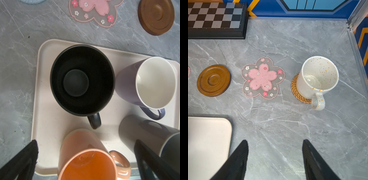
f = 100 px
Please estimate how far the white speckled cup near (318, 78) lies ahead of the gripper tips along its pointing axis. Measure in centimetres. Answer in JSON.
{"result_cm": 24.0}
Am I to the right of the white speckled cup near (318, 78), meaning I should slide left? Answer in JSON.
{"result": false}
